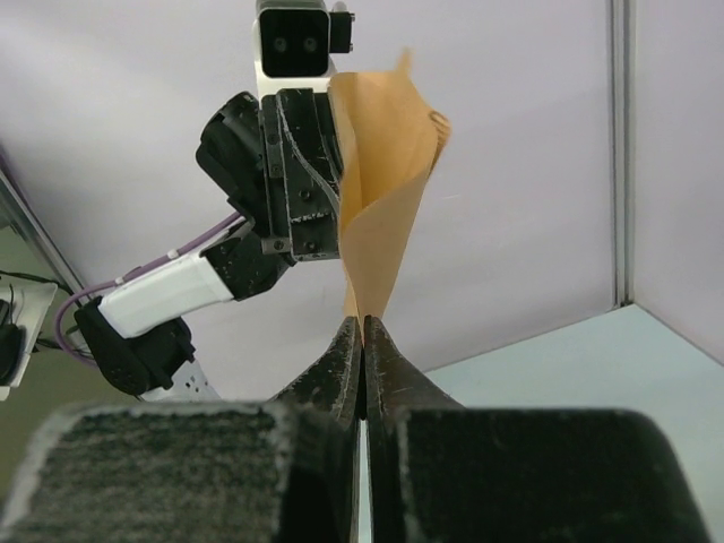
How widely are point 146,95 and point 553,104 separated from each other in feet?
2.211

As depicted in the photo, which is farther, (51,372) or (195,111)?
(51,372)

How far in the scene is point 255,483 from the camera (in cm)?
3.1

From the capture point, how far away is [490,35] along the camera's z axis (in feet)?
2.338

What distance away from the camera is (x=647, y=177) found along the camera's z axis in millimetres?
785

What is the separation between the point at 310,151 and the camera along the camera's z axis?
24.6 centimetres

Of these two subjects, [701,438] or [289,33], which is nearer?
[289,33]

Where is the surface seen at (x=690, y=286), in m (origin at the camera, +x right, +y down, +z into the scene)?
(0.565, 0.022, 0.763)

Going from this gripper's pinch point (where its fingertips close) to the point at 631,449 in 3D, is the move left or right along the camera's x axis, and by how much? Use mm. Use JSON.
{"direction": "right", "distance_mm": 21}

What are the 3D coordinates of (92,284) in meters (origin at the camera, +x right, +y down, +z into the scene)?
(-0.493, 0.018, 0.787)

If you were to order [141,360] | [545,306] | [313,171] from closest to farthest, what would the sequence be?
[313,171] < [141,360] < [545,306]

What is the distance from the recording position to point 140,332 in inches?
19.07

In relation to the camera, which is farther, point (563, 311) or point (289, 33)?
point (563, 311)

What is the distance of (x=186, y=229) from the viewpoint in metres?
0.762

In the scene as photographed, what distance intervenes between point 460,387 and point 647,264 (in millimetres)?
442

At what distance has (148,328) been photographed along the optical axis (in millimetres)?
482

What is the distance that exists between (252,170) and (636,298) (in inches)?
35.54

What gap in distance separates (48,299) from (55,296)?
13 millimetres

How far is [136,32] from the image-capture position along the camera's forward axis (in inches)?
24.67

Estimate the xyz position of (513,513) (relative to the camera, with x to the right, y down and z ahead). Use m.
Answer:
(0.010, 0.016, 0.030)

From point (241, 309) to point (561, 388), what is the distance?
618mm

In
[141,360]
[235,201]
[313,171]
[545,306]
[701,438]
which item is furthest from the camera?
[545,306]

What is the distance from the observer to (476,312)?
0.953 meters

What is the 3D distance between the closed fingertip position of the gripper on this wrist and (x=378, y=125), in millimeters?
70

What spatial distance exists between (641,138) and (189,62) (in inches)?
30.02

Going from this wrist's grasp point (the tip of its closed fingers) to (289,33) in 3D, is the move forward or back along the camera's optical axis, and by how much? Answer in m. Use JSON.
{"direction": "forward", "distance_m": 0.112}

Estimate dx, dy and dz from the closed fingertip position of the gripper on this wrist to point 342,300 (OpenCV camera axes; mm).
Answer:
(-49, 35, 745)
